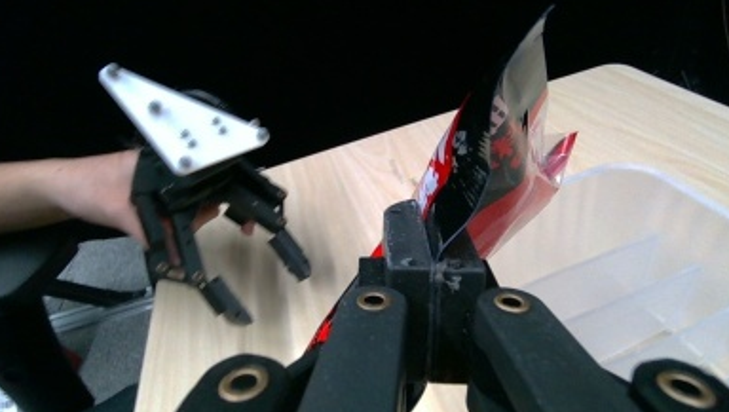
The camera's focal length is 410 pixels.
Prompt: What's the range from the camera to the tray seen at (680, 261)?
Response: 23.2 cm

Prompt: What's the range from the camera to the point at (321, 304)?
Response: 32.9 cm

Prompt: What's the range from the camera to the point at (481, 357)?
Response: 7.0 cm

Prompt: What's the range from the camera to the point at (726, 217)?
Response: 20.4 cm

